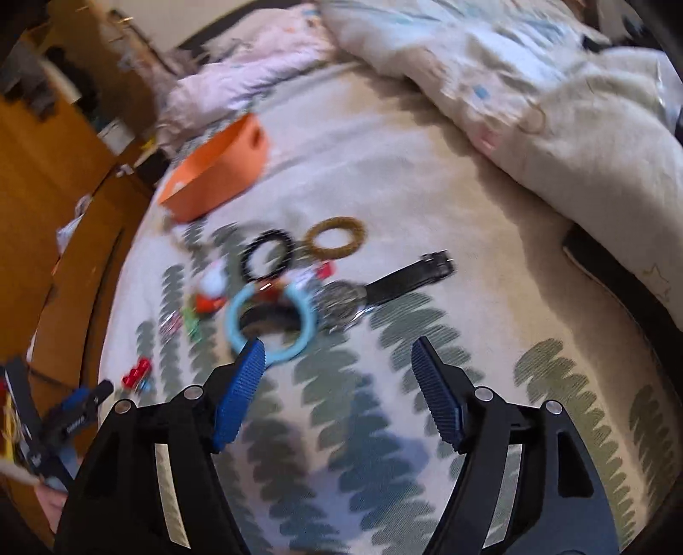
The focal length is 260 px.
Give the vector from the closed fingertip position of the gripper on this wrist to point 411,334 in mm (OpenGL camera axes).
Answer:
(47, -3, -36)

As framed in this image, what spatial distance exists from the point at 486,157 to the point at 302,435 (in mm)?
290

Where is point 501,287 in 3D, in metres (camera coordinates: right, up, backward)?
(0.116, -0.009, -0.163)

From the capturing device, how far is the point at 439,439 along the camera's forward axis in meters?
0.124

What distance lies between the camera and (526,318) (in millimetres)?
146

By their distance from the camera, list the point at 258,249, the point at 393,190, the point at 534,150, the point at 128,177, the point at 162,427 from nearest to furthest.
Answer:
1. the point at 162,427
2. the point at 534,150
3. the point at 393,190
4. the point at 258,249
5. the point at 128,177

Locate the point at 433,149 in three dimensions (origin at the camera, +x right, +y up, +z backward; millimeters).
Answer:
(103, 134, -250)

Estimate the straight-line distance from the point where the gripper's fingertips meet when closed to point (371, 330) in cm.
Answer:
5.1

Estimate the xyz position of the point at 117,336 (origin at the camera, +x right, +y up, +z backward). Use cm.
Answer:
(-36.0, -10.2, -31.2)

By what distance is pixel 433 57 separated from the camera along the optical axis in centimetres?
24.3

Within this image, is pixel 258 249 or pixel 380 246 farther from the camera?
pixel 258 249

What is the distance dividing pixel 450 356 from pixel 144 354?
0.359m

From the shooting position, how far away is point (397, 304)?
0.593 feet

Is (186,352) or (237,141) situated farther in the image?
(237,141)

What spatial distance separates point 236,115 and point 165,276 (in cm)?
53.6

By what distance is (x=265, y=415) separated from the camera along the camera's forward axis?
16.6cm

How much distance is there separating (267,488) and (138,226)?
1.429 m

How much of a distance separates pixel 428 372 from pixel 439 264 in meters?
0.110

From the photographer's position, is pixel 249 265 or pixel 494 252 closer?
pixel 494 252

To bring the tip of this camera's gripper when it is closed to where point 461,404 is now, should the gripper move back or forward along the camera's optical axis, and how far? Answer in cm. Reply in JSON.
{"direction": "back", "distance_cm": 6.1}

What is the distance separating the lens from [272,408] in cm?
16.6

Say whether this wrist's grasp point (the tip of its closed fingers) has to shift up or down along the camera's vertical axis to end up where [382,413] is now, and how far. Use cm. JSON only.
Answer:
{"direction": "down", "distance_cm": 4.8}

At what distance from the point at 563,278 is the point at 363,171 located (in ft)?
0.716

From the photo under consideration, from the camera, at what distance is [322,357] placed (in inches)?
6.87

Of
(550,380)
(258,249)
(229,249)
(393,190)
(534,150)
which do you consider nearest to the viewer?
(550,380)

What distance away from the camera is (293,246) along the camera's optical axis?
0.821ft

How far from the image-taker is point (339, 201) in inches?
10.29
